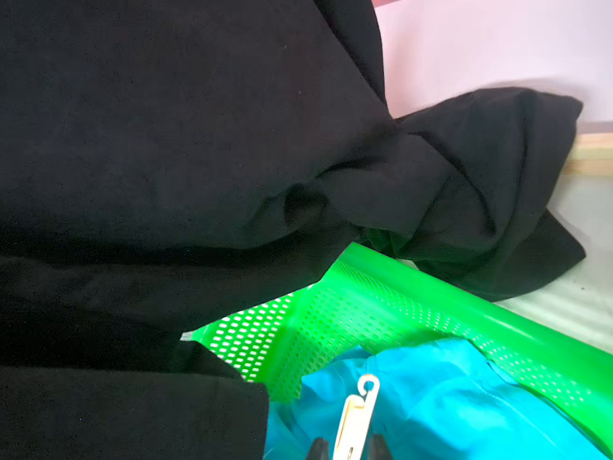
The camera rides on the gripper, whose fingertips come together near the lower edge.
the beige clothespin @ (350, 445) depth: 0.10 m
